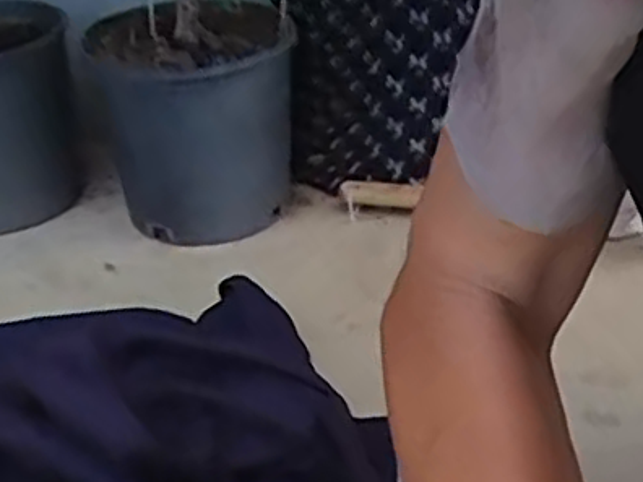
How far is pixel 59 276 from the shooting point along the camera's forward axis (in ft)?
3.36

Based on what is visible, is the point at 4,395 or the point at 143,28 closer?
the point at 4,395

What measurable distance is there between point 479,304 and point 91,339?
0.43 m

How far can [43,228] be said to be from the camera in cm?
112.3

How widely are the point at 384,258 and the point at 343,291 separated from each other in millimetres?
61

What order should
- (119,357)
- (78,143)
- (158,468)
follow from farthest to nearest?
(78,143)
(119,357)
(158,468)

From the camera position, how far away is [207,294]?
0.96 m

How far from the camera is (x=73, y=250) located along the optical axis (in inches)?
42.63

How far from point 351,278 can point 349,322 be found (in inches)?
2.47

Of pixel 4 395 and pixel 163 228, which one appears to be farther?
pixel 163 228

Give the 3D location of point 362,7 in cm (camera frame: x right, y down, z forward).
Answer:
(4.4, -24.5, 101.3)

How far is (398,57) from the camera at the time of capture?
1026 millimetres

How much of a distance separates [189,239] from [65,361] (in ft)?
1.34

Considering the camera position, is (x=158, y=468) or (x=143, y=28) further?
(x=143, y=28)

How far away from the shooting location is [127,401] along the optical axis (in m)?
0.65

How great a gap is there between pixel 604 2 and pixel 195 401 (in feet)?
1.56

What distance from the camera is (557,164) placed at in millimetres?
286

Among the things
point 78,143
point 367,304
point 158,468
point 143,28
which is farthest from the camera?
point 78,143

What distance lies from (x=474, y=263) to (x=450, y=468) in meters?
0.07

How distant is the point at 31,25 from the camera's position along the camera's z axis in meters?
1.19

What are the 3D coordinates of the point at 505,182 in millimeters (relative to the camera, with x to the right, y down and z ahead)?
(58, -18, 302)

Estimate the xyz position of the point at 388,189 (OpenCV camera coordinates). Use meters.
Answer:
(0.076, -0.058, 1.079)

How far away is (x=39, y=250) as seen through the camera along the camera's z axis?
1.08m
